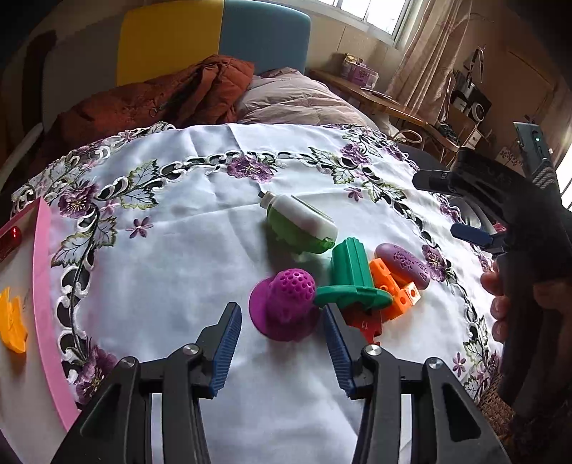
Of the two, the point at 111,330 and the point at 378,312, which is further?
the point at 378,312

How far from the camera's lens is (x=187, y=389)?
51mm

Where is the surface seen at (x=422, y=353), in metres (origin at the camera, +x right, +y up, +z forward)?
(0.140, -0.102, 0.166)

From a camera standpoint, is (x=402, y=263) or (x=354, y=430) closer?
(x=354, y=430)

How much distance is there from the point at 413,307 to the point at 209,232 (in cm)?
21.9

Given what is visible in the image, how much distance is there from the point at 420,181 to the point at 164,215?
0.765 feet

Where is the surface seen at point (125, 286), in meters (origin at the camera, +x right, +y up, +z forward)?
(-0.125, -0.029, 0.143)

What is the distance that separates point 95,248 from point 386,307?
27.5cm

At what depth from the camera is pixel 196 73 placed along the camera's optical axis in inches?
16.92

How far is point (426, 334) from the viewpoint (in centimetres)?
17.9

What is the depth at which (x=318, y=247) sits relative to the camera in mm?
177

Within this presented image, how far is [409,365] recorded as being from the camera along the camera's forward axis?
6.1 centimetres

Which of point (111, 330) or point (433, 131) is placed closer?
point (111, 330)

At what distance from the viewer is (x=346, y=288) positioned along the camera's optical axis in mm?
153

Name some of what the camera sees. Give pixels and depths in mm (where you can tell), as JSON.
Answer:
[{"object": "pink-rimmed tray", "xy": [43, 286]}, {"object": "magenta perforated cone", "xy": [286, 303], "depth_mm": 138}, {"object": "green-and-white dispenser", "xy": [300, 225], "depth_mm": 166}]

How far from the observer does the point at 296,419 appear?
0.119m

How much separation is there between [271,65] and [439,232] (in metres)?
0.824

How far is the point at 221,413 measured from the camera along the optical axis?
112 millimetres
